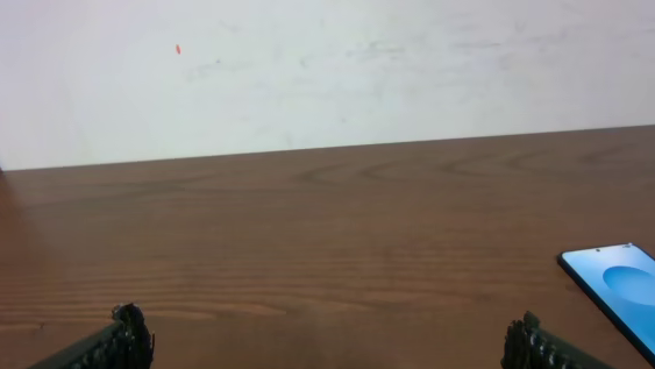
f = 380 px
Looking at the image, how far left or right of the fingertips is the phone? Reply in plain English.

Something like 25.5 centimeters to the right.

What's the along-axis gap between the gripper tips and the phone? Reply in plain English.

That'd be 17.2 centimeters.

